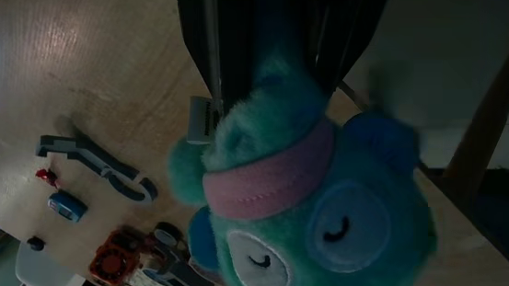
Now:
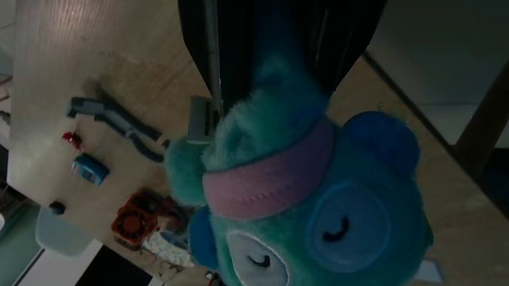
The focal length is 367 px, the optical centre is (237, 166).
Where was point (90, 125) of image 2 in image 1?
[64, 163]
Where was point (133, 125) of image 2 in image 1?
[108, 164]
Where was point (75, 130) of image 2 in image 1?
[49, 167]
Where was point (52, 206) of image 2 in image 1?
[30, 242]
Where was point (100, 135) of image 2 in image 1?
[75, 173]
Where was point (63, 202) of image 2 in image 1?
[42, 238]
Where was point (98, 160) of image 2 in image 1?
[75, 197]
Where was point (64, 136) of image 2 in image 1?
[38, 173]
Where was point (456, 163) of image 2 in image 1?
[451, 203]
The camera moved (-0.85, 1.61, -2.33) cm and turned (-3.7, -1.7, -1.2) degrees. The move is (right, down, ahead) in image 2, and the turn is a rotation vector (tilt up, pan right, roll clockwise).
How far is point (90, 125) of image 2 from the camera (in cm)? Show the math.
Same point in image 1: (64, 163)
Lens distortion: small
Corrected for the turn = (64, 163) rotated by (3.7, 1.7, 1.2) degrees = (77, 136)
Shift in x = 77 - 90 = -13 px
Pixels from centre = 77 - 237 = -160 px
Depth = (focal length · move right - pixels from centre · move ahead) / shift = (367 · (-0.85) - (-160) · (-2.33)) / (-13) = (-311.95 - 372.8) / (-13) = -684.75 / (-13) = 52.7 cm
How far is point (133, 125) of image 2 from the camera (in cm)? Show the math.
Same point in image 1: (108, 164)
Lens distortion: small
Corrected for the turn = (108, 164) rotated by (3.7, 1.7, 1.2) degrees = (120, 138)
Shift in x = 120 - 133 = -13 px
Pixels from centre = 120 - 237 = -117 px
Depth = (focal length · move right - pixels from centre · move ahead) / shift = (367 · (-0.85) - (-117) · (-2.33)) / (-13) = (-311.95 - 272.61) / (-13) = -584.56 / (-13) = 45.0 cm
